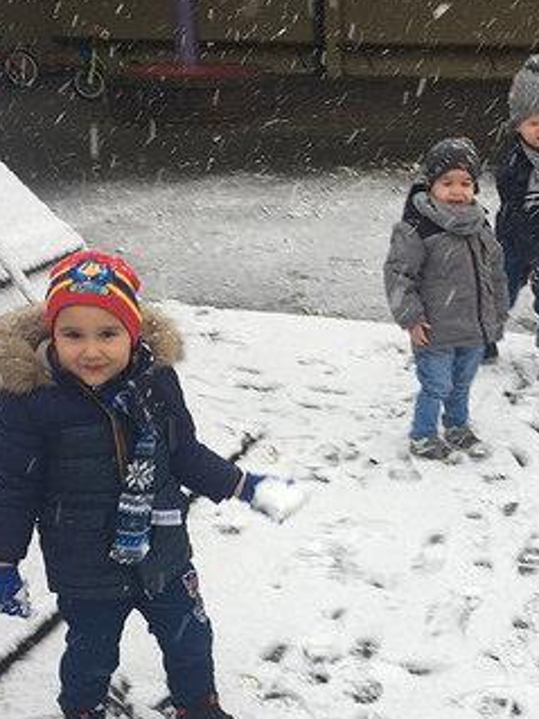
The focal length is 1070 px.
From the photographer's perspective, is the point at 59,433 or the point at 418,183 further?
the point at 418,183

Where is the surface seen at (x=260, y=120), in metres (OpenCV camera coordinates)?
(-0.09, -2.91, 13.54)

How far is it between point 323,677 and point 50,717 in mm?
767

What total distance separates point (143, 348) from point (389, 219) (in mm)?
6159

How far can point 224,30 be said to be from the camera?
1837 cm

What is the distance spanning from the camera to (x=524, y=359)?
5448mm

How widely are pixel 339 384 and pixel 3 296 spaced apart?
1.77 meters

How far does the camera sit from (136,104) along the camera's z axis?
552 inches

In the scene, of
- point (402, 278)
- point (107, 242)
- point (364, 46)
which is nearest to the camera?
point (402, 278)

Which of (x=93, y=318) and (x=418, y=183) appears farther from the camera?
(x=418, y=183)

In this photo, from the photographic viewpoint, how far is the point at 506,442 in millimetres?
4522

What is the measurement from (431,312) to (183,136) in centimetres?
894

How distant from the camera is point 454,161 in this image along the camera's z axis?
4.09m

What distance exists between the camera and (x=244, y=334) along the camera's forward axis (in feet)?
19.4

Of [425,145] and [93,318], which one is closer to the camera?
[93,318]

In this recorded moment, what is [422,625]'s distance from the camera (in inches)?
128

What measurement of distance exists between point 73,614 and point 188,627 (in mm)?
287

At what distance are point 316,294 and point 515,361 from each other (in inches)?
67.9

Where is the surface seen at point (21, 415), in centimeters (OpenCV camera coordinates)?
(-54, 13, 240)

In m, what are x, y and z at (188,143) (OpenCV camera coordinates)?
(-0.88, -2.39, 12.33)

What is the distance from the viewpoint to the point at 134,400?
8.04 feet

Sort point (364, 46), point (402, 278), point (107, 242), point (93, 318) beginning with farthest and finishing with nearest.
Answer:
point (364, 46), point (107, 242), point (402, 278), point (93, 318)

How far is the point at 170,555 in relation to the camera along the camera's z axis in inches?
101
